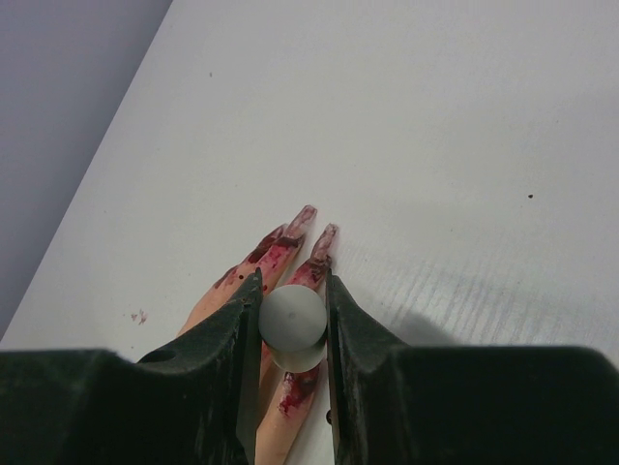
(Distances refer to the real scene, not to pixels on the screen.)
The distance from the spot at (98, 137) to the spot at (385, 248) is 55.8 cm.
The spot at (98, 137) appears at a camera distance of 57.8 cm.
Relative to the camera, the spot at (51, 254) is deeper than the spot at (224, 448) by 43.1 cm.
Of the spot at (269, 238) and the spot at (385, 248), the lower depth value goes to the spot at (385, 248).
The camera's distance to the spot at (262, 40) comes out to 33.2 cm.
The camera depth at the spot at (275, 424) is 16.7 cm.
The real-world distance between the spot at (224, 448) and the spot at (275, 424) is approximately 10.5 cm.
